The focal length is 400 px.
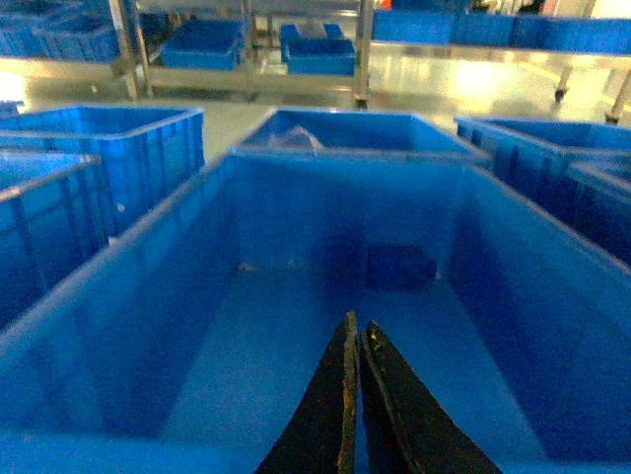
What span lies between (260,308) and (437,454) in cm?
41.6

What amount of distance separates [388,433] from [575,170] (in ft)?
1.722

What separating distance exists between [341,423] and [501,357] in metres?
0.356

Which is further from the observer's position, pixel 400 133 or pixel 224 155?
pixel 400 133

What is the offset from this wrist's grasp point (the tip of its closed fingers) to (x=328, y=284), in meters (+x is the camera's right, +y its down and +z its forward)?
(-0.004, 0.027, 0.410)

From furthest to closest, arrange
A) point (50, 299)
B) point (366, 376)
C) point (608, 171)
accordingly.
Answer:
point (608, 171) > point (50, 299) > point (366, 376)

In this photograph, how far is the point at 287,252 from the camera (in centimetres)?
54.1

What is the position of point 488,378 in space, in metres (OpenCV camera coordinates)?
(0.152, 0.124, 0.371)

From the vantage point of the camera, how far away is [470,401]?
34.8 centimetres

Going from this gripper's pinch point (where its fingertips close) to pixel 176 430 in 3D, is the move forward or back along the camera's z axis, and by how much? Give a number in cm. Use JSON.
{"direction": "forward", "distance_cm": 21.1}

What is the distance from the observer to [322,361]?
0.083 meters

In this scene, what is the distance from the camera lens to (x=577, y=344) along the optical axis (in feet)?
0.885

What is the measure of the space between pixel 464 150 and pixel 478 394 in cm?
35.3

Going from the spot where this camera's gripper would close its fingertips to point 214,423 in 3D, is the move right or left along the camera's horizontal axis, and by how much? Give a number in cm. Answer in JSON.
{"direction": "left", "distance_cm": 9.7}

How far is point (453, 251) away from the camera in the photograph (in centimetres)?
51.3

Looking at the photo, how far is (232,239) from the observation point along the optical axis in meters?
0.502

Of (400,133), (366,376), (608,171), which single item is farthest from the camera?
(400,133)

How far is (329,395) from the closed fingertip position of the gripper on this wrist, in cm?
2.8

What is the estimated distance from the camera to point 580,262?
0.270m

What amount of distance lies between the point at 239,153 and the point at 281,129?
0.445 meters

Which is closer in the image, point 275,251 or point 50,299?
point 50,299

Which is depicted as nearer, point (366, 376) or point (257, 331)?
point (366, 376)

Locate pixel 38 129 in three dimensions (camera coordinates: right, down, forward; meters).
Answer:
(-0.591, -0.240, 0.820)

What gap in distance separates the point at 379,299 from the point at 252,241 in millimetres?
185

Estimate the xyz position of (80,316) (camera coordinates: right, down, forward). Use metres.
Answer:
(-0.122, 0.035, 0.198)

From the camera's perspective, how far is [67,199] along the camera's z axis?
0.410 m

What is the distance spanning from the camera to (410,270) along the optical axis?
48.8cm
